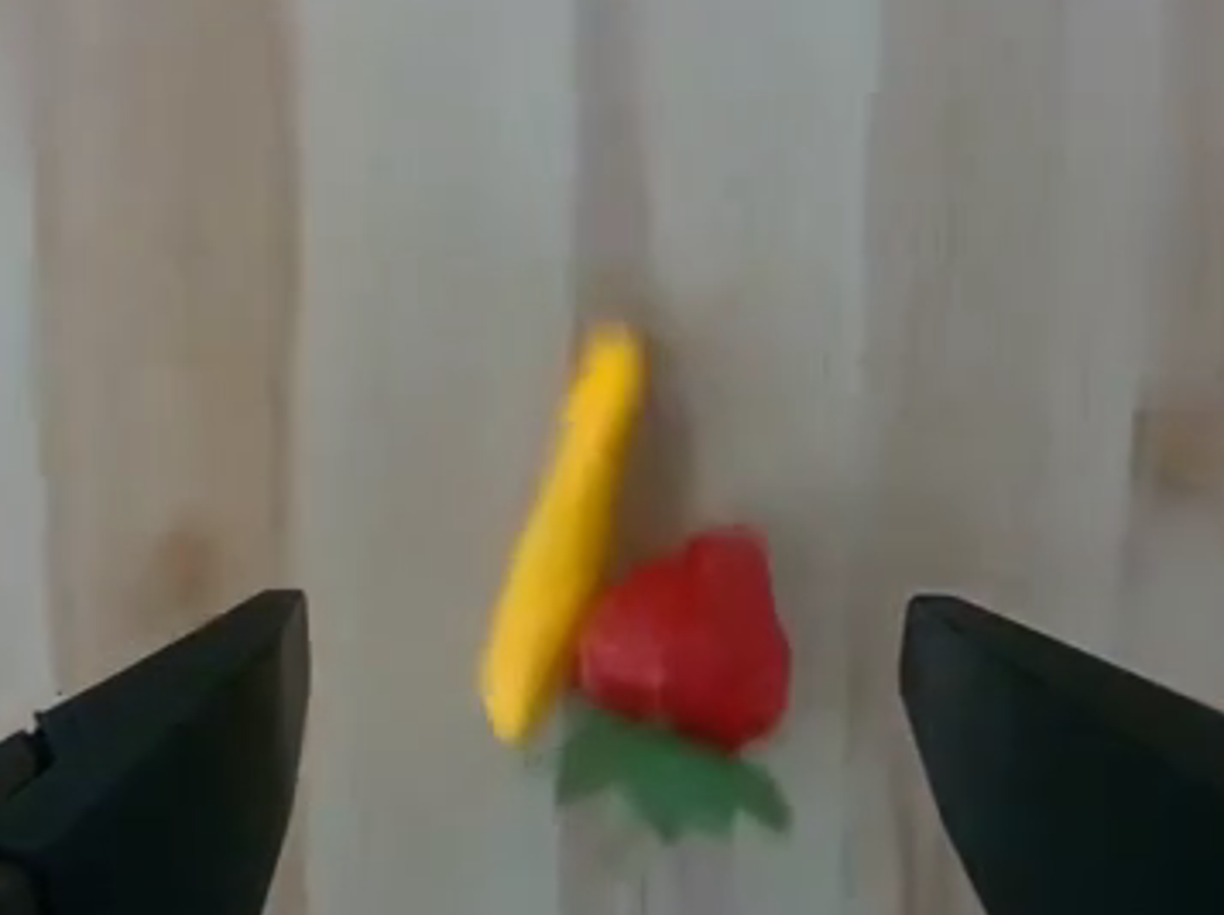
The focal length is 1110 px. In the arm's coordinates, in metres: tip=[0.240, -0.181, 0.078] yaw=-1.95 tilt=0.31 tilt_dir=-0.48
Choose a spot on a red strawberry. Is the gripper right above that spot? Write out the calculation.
Red strawberry: pixel (697, 642)
Going straight down, the gripper lands at: (565, 551)
Error right in the picture ≈ 0.019 m
Error up in the picture ≈ -0.013 m
Picture right, in the arm's axes = (cos(yaw), sin(yaw)) = (cos(-1.95), sin(-1.95)) = (-0.370, -0.929)
Picture up, in the arm's axes = (-sin(yaw), cos(yaw)) = (0.929, -0.370)
Move = error right · picture right + error up · picture up = 0.019 · (-0.370, -0.929) + (-0.013) · (0.929, -0.370) = (-0.019, -0.013) m
Goal = tip + move = (0.240, -0.181) + (-0.019, -0.013) = (0.221, -0.194) m
Length of the move = √((-0.019)² + (-0.013)²) = 0.023 m
Lined up (within 0.02 m)? 0.023 ≥ 0.02, so no
